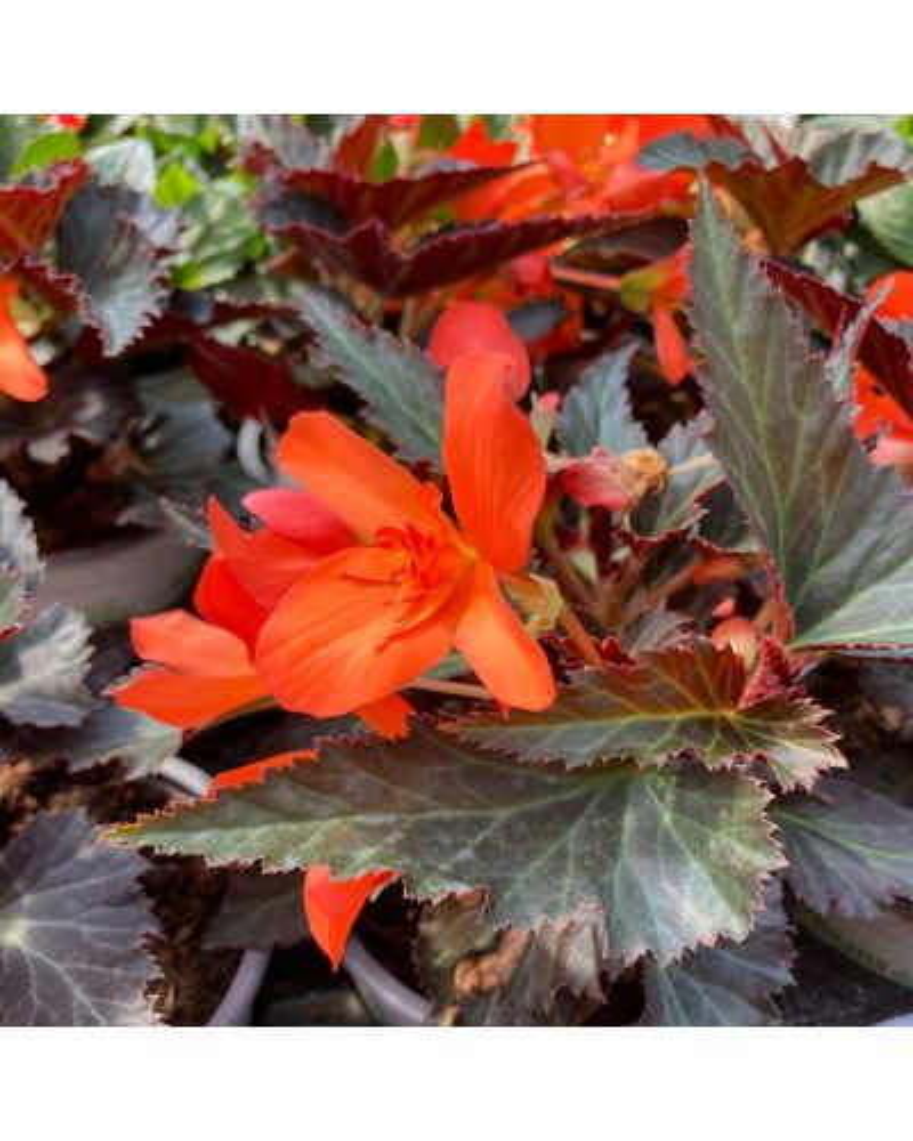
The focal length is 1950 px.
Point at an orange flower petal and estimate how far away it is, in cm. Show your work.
Location: (491, 462)
Edge pixels: (473, 357), (510, 569)
Size in the image = √((510 − 473)² + (569 − 357)²) = 215 px
Real size ≈ 3.5 cm
Depth = focal length × real size ÷ size in the image = 1950 × 3.5 ÷ 215 = 31.7 cm
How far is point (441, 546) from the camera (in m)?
0.33
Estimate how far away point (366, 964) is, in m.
0.42
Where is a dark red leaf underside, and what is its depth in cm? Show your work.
Location: (441, 247)
Edge pixels: (281, 233), (642, 215)
Size in the image = √((642 − 281)² + (233 − 215)²) = 361 px
Real size ≈ 9.2 cm
Depth = focal length × real size ÷ size in the image = 1950 × 9.2 ÷ 361 = 49.7 cm
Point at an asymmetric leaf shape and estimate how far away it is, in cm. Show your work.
Location: (505, 834)
Edge pixels: (117, 829), (779, 861)
Size in the image = √((779 − 117)² + (861 − 829)²) = 663 px
Real size ≈ 11.2 cm
Depth = focal length × real size ÷ size in the image = 1950 × 11.2 ÷ 663 = 32.9 cm
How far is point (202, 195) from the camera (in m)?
0.58
